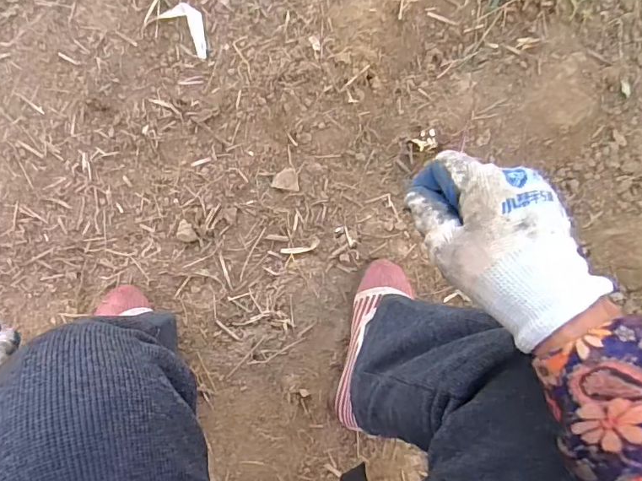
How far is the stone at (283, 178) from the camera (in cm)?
70.6
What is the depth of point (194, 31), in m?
0.737
